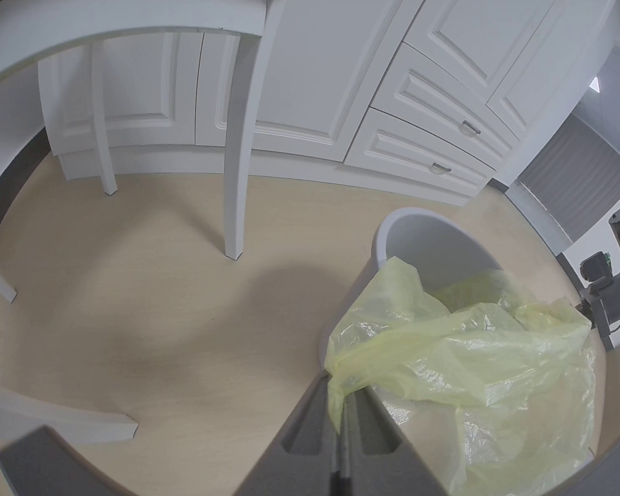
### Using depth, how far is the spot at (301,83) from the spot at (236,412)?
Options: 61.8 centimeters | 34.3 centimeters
61.8 centimeters

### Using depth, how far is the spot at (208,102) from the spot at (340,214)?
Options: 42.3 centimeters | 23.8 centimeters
42.3 centimeters

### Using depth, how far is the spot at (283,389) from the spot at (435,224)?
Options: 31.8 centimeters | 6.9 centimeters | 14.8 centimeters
31.8 centimeters

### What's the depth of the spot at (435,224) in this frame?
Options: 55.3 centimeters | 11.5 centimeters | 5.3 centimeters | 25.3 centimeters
25.3 centimeters

